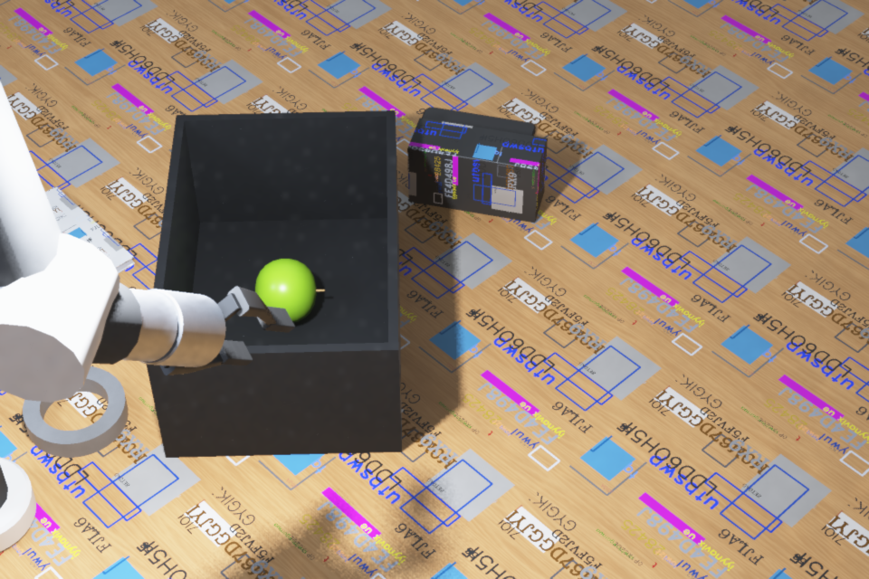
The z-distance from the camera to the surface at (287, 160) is 6.4 ft.
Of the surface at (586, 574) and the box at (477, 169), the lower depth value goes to the surface at (586, 574).
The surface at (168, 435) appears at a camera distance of 5.7 ft.
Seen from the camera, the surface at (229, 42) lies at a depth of 7.5 ft.
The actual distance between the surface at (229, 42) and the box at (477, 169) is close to 1.6 ft.
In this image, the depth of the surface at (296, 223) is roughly 6.6 ft.
